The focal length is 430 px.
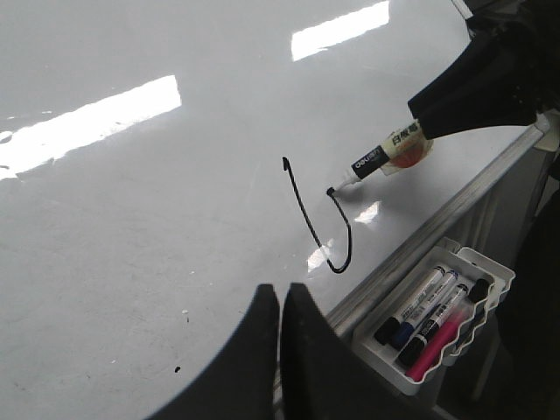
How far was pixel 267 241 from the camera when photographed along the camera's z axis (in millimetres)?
311

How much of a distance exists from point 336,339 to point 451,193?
37.4 cm

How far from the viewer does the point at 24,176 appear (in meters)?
0.25

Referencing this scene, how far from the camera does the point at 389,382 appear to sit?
0.47 meters

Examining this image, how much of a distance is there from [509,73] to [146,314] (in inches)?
10.95

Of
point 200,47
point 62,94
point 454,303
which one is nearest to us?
point 62,94

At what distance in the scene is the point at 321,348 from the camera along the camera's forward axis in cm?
8.1

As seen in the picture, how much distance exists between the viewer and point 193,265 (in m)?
0.28

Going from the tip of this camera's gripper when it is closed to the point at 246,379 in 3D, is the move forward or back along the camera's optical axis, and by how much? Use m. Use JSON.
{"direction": "back", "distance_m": 0.046}

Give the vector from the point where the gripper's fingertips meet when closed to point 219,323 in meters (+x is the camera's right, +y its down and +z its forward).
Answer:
(-0.038, 0.050, 0.158)

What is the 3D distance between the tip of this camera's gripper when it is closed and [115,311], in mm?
165

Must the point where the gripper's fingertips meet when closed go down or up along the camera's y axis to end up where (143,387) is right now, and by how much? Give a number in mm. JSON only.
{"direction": "down", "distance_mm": 75}

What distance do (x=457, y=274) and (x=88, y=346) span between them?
46.5 centimetres

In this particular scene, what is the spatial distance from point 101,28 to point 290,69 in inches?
5.85

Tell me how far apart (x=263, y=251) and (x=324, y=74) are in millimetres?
174

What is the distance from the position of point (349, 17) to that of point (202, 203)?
0.26 metres

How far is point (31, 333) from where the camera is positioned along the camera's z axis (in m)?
0.23

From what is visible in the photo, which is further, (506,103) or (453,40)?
(453,40)

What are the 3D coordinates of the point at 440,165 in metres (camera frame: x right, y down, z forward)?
(0.158, -0.027, 0.429)

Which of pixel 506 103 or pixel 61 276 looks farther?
pixel 506 103

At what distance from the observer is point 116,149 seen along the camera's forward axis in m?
0.28

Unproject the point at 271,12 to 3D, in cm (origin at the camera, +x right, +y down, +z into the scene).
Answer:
(-0.8, -15.6, 37.6)

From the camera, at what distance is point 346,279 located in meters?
0.33

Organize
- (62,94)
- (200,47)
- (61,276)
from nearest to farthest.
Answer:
(61,276)
(62,94)
(200,47)

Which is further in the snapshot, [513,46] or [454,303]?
[454,303]

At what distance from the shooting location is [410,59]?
1.505ft

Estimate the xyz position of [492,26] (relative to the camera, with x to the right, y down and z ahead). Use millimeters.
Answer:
(152, -119, 313)
